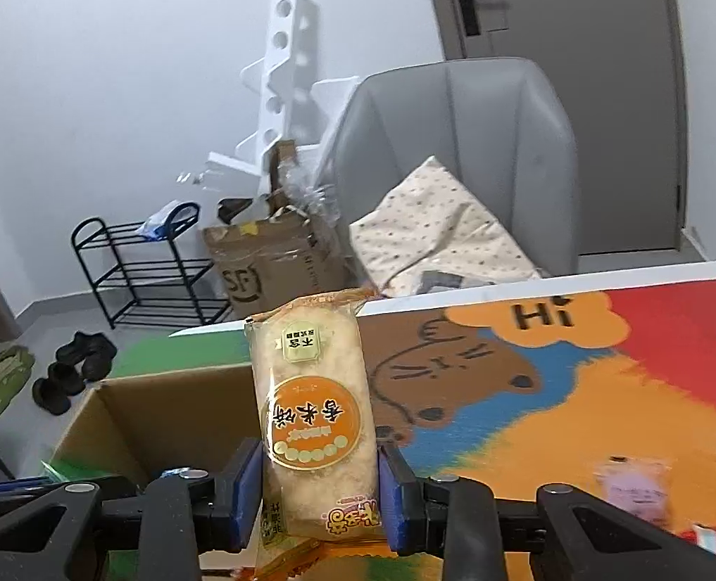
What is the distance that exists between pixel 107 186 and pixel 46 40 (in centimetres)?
74.4

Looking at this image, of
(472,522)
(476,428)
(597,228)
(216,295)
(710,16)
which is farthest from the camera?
(216,295)

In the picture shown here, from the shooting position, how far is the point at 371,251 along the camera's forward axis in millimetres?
994

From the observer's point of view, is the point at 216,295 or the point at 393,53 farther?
the point at 216,295

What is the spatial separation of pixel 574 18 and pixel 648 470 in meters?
1.764

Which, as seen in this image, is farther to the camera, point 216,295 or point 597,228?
point 216,295

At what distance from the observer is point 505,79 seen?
3.073ft

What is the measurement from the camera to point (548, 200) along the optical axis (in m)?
0.910

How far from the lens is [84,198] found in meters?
2.181

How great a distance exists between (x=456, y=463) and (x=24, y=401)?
7.191ft

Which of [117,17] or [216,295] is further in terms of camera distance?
[216,295]

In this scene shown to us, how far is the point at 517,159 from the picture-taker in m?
0.955

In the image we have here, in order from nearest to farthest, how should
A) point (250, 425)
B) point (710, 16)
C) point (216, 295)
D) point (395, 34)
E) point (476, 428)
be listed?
point (250, 425), point (476, 428), point (710, 16), point (395, 34), point (216, 295)

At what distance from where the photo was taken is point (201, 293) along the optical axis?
2.148 meters

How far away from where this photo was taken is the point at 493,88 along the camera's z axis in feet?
3.110

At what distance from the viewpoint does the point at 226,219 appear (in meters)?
1.877

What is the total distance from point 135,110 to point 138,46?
0.909 feet

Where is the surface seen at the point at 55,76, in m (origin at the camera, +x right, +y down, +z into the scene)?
(-1.294, -0.965, 1.887)

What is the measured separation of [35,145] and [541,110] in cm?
221.6

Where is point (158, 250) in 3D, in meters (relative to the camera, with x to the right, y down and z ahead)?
(-0.883, -0.186, 2.229)

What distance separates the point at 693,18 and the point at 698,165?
534 mm

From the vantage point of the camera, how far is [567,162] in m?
0.862

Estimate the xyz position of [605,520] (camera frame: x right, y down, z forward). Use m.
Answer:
(0.043, 0.039, 0.077)
